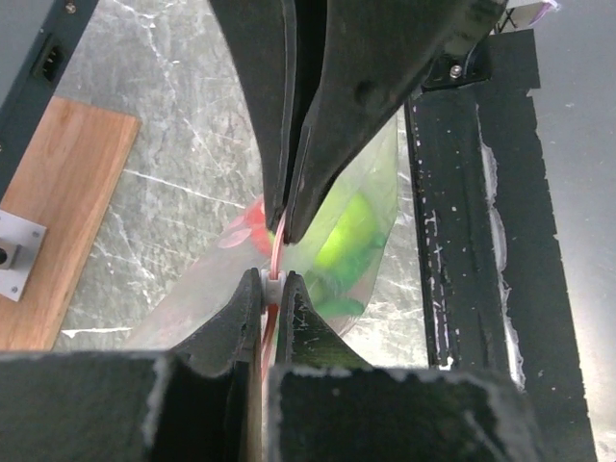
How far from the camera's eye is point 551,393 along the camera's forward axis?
36.1 centimetres

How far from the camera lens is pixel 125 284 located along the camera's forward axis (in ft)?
1.615

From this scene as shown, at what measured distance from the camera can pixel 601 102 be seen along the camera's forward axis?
396mm

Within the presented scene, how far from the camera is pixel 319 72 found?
0.095 metres

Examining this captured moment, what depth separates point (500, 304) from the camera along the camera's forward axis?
38.6cm

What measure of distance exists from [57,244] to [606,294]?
1.967ft

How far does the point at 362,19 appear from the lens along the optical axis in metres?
0.073

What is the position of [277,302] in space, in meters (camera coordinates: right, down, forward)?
(-0.008, 0.019, 0.110)

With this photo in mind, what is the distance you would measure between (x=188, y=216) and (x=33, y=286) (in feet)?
0.741

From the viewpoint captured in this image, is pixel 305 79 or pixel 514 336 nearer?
pixel 305 79

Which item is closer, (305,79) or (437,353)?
(305,79)

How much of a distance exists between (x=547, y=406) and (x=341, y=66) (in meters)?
0.387

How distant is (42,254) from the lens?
51.8 centimetres

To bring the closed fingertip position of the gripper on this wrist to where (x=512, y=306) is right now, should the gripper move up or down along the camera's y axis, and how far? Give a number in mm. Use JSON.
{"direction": "down", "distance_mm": 50}

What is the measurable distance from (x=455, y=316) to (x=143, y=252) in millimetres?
356

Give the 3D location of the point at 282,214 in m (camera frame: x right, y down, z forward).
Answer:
(-0.009, -0.006, 0.138)

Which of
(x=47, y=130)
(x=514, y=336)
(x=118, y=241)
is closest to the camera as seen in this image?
(x=514, y=336)

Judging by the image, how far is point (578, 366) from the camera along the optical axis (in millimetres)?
360

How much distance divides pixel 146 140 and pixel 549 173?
1.495ft

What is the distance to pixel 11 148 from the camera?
0.280 meters

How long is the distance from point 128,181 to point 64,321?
19.2 cm

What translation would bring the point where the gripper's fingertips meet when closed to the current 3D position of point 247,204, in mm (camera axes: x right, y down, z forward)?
(-58, -48, 322)

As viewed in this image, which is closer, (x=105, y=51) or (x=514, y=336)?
(x=514, y=336)

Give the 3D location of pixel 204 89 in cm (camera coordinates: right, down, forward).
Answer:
(-13.0, -17.6, 51.6)

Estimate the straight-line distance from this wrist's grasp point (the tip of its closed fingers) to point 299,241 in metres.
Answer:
0.017

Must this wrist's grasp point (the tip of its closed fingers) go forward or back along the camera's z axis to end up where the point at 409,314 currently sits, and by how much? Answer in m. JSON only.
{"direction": "forward", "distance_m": 0.258}

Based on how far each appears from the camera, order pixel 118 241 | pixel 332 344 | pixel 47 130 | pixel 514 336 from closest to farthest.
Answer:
pixel 332 344 → pixel 514 336 → pixel 118 241 → pixel 47 130
